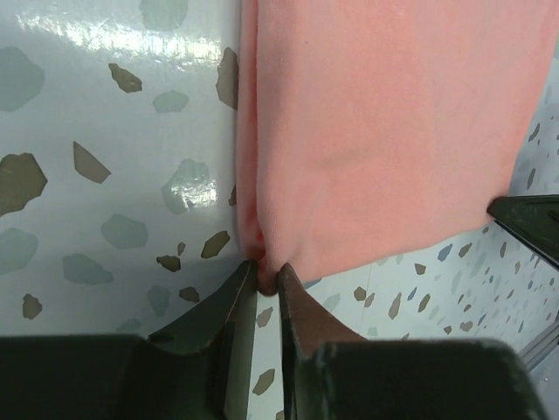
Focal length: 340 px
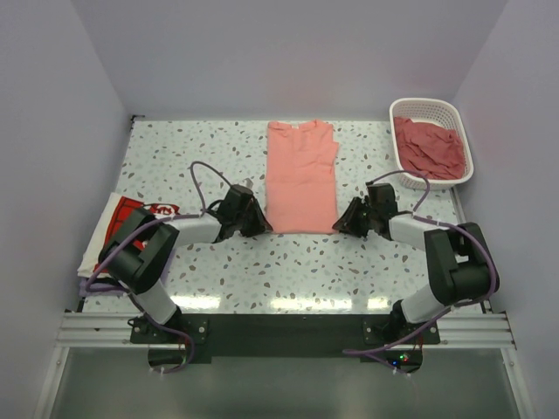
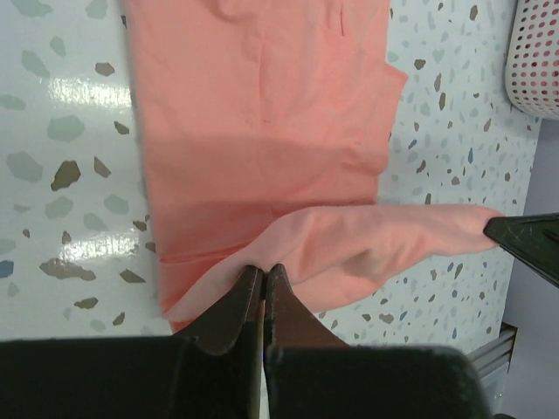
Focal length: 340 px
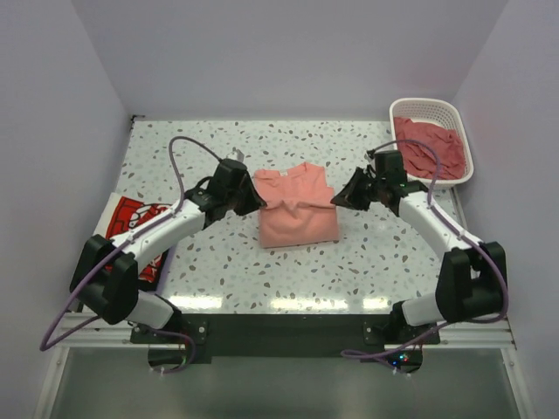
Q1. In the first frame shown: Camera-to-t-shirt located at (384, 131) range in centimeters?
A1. 16.7 cm.

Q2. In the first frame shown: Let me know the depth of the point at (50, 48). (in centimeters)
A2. That's 9.0 cm.

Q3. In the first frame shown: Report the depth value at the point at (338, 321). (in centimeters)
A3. Somewhere near 8.5 cm.

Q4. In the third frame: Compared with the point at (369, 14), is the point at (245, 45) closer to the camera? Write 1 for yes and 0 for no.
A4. 1

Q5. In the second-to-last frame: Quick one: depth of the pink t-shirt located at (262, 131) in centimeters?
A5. The pink t-shirt located at (262, 131) sits about 26.3 cm away.

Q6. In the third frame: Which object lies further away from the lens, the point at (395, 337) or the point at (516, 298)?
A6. The point at (516, 298), it's more distant.

